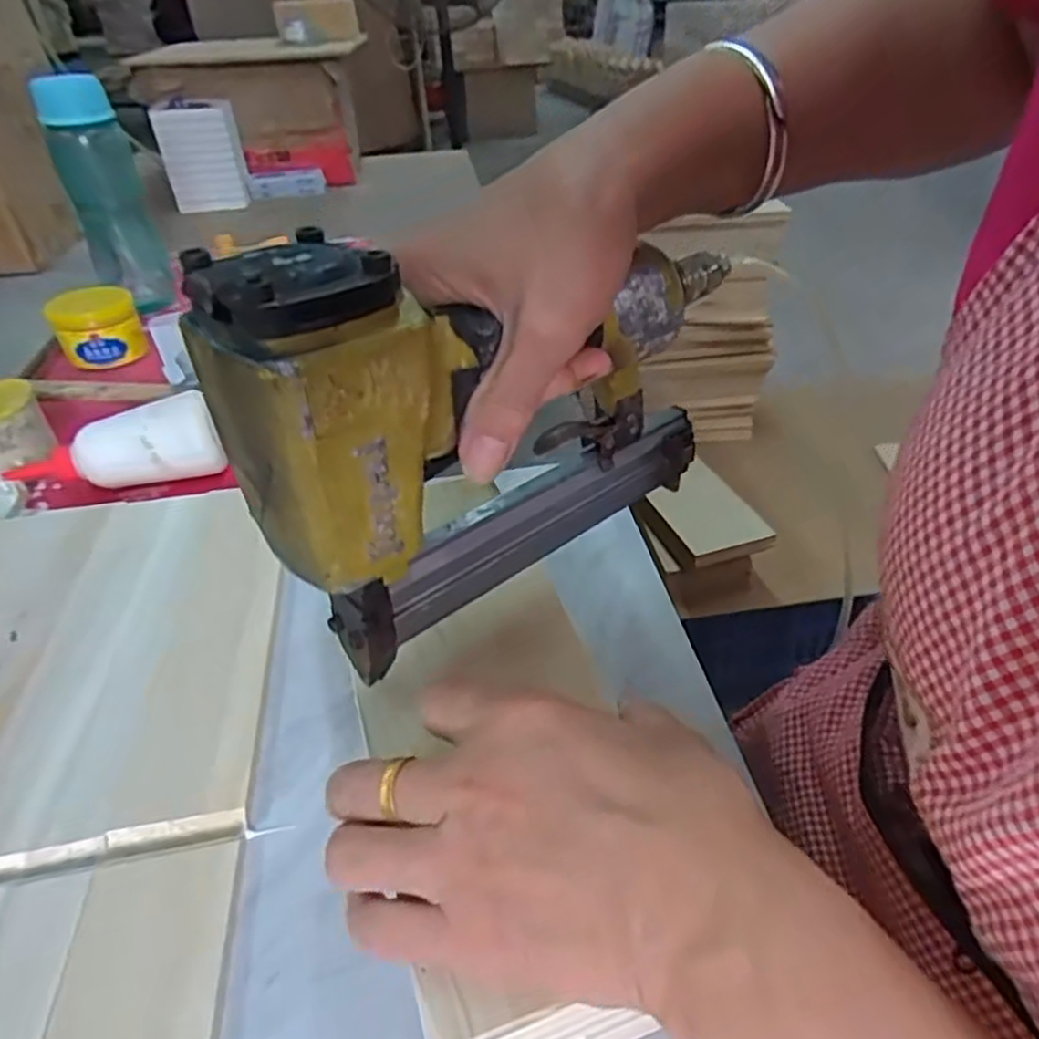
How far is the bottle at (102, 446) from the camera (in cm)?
56.3
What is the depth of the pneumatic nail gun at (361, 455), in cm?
29.0
